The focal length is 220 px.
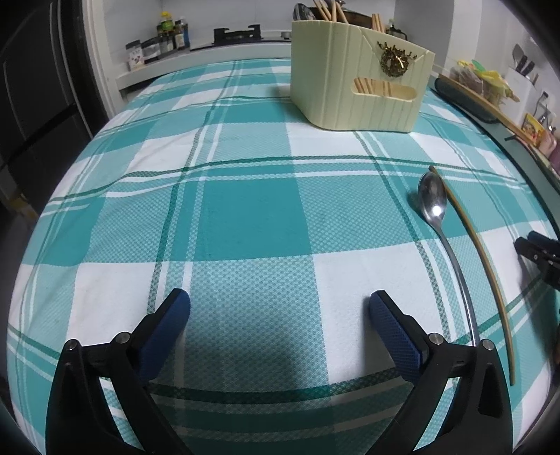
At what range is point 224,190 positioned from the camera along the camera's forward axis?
6.35 inches

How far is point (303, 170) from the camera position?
17.6cm

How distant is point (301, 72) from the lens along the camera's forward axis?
0.691 feet

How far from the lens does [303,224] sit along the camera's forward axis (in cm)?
14.3

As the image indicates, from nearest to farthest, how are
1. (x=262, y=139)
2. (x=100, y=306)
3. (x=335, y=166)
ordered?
(x=100, y=306), (x=335, y=166), (x=262, y=139)

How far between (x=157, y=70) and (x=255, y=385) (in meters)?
0.773

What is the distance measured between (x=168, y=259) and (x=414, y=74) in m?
0.307

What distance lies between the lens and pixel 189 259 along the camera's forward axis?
126 millimetres

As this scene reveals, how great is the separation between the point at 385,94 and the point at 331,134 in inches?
3.38

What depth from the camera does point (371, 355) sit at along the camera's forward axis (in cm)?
9.3

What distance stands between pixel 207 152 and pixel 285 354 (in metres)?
0.184

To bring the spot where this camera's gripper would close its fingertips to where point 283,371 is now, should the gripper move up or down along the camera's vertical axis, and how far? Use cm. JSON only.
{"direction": "down", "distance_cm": 3.4}

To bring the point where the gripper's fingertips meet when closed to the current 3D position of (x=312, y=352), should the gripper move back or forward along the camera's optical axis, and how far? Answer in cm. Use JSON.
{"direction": "back", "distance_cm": 3.4}

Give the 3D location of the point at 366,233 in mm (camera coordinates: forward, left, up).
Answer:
(139, -60, -1)

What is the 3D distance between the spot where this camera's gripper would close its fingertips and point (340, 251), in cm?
4.5

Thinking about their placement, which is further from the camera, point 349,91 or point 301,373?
point 349,91

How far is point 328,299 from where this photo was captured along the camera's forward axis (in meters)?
0.113

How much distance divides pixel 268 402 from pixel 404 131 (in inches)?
12.53

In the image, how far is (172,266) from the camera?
0.123 metres

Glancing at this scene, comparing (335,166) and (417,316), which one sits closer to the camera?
(417,316)

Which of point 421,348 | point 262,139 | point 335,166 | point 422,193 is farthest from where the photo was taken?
point 262,139

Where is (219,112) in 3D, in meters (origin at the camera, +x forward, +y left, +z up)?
(0.251, 0.079, 0.161)

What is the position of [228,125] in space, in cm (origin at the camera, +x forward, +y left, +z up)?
(22.5, 5.8, 12.3)

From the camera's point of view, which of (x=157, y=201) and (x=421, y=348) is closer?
(x=421, y=348)

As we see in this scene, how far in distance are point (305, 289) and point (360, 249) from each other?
0.045 metres

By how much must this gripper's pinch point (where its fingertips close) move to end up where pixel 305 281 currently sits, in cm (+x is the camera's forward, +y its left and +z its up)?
(-1.1, -1.6, 0.7)

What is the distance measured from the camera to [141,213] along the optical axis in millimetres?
148
